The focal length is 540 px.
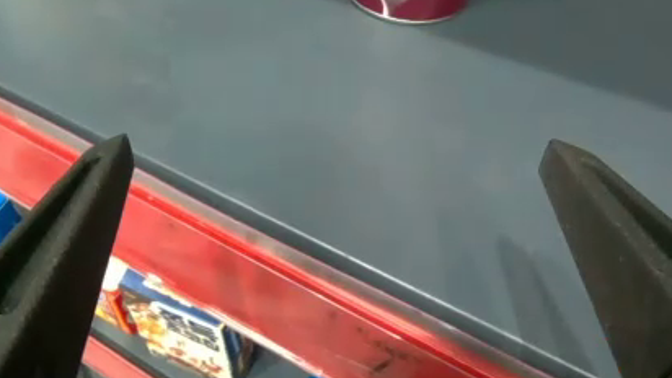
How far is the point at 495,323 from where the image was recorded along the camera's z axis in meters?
0.175

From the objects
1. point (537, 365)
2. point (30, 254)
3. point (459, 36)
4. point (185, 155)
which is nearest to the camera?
point (30, 254)

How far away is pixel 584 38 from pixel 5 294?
28.8cm

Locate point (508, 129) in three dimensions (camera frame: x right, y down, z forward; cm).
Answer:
(7.4, -2.6, 23.4)

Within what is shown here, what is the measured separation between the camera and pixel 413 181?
8.29 inches

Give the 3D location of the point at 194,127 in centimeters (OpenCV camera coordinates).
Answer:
(-6.0, -2.6, 22.1)

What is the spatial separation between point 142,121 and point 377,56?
116 millimetres

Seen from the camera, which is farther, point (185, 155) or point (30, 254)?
point (185, 155)

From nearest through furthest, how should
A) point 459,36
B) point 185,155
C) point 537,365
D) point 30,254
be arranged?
point 30,254 < point 537,365 < point 185,155 < point 459,36

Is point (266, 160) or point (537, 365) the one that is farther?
point (266, 160)

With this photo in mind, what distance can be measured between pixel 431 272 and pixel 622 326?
0.089 m

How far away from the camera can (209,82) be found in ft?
0.788

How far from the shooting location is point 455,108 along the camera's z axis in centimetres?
24.0

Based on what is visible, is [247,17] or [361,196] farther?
[247,17]

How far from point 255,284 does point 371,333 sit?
45mm

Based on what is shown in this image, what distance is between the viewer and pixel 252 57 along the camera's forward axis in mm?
254

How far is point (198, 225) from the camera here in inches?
7.86

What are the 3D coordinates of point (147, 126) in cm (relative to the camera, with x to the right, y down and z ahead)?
(-8.0, -2.7, 22.0)

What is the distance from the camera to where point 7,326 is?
7.0cm

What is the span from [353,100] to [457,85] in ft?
0.167

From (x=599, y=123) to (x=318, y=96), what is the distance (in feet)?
0.407

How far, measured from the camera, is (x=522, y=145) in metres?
0.227

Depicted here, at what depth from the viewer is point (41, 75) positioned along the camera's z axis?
236 millimetres
